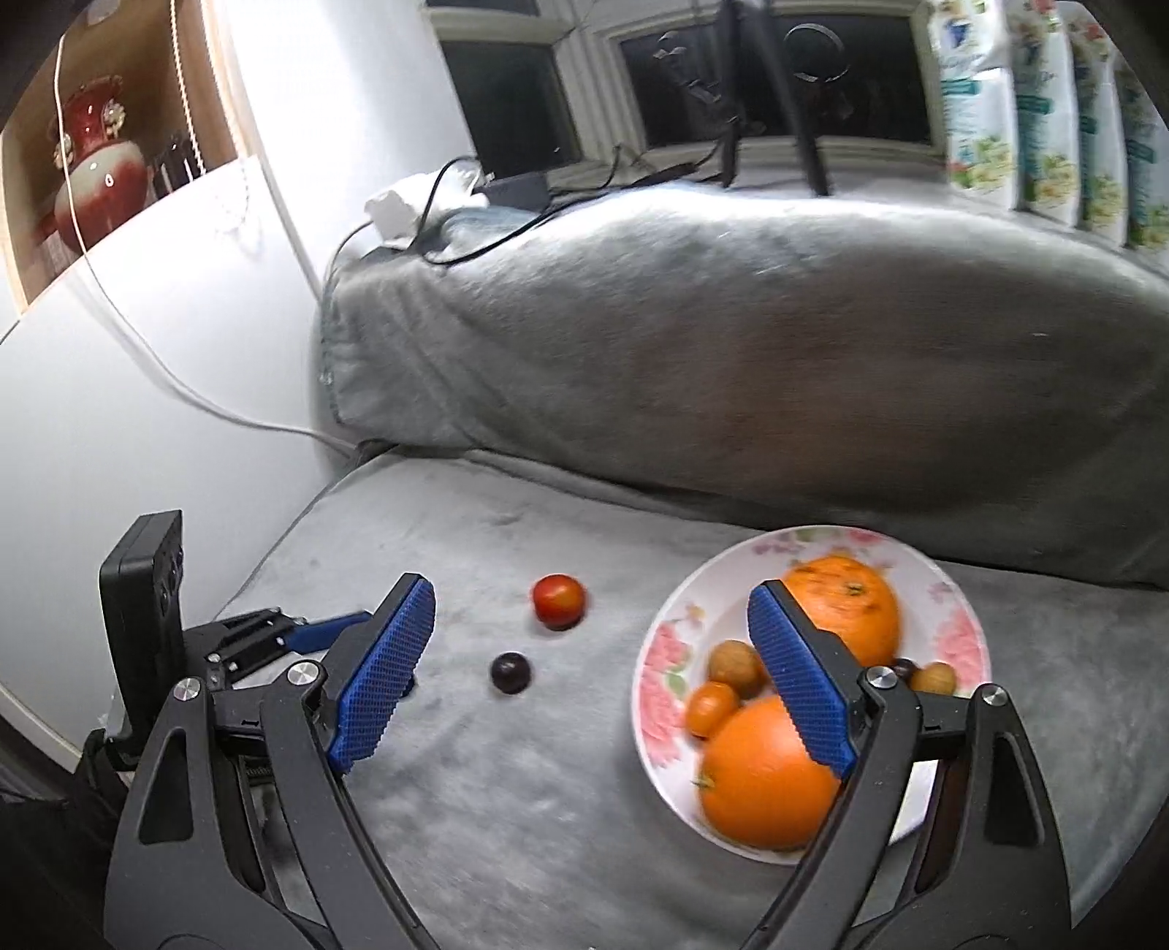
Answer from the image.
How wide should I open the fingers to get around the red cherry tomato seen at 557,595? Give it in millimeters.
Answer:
About 31 mm, judging by the image.
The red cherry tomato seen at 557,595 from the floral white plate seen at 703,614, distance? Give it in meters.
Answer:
The distance is about 0.085 m.
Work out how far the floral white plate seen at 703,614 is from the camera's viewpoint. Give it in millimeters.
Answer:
Maybe 222 mm.
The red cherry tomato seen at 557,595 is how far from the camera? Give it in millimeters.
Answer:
Around 255 mm.
